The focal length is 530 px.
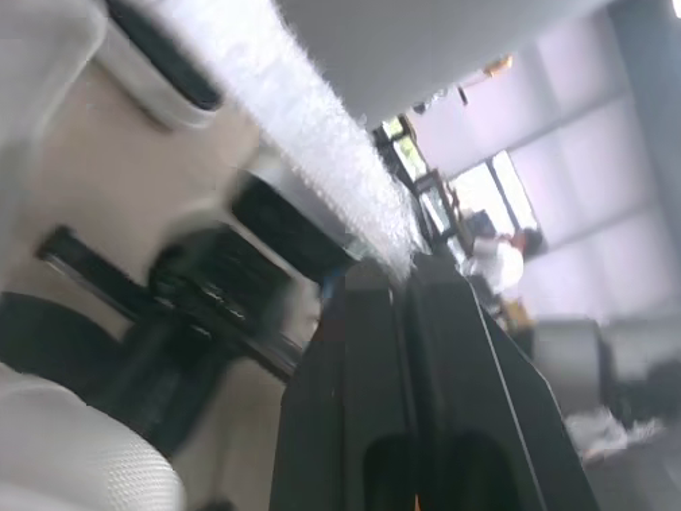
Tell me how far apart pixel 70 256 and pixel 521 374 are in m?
0.174

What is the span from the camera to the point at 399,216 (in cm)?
8.6

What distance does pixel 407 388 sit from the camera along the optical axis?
6.3 centimetres

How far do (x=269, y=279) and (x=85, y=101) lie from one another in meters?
0.194

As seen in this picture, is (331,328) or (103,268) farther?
(103,268)

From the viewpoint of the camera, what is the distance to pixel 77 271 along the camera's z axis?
194mm

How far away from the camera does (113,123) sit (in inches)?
12.60

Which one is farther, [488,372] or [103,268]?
[103,268]

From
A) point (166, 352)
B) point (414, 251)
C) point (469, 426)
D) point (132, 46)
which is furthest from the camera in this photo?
point (132, 46)

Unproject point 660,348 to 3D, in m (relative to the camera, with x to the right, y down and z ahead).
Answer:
(0.209, 0.061, 0.342)

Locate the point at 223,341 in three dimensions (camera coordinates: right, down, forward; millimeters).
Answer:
(-42, 31, 192)

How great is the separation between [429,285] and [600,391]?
0.325m

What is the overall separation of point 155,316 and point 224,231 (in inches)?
1.53

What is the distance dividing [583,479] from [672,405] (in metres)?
0.335

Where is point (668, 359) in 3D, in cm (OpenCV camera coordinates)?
(21.1, 6.7, 33.6)

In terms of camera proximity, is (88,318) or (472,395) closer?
(472,395)

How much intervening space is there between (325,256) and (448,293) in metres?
0.114

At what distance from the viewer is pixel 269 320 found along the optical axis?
0.187 meters

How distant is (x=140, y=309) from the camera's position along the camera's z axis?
0.627 ft

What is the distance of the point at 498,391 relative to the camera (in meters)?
0.061

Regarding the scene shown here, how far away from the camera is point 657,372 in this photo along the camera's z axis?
337 mm

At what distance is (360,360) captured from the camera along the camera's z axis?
0.065 meters

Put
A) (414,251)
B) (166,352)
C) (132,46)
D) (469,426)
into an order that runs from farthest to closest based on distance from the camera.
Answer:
(132,46) > (166,352) > (414,251) > (469,426)
